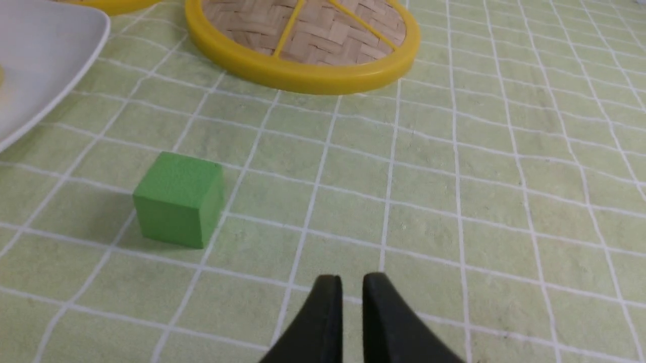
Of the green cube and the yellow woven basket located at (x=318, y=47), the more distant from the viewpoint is the yellow woven basket.
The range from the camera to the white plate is 0.347 m.
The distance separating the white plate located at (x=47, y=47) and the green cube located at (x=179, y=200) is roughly 0.213 m.
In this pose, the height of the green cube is 0.034 m.
